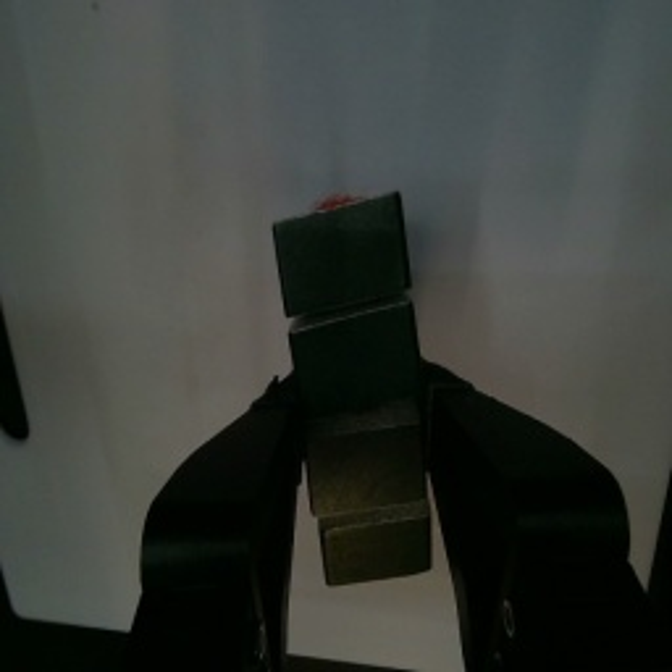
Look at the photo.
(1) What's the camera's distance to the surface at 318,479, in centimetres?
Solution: 10.1 centimetres.
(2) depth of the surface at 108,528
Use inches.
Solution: 8.2 inches.
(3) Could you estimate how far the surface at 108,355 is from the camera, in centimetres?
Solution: 18.5 centimetres.
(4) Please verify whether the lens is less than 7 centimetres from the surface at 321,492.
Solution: No.
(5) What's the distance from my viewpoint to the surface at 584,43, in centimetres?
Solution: 13.0 centimetres.
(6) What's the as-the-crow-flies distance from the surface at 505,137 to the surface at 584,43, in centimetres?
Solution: 3.1 centimetres.
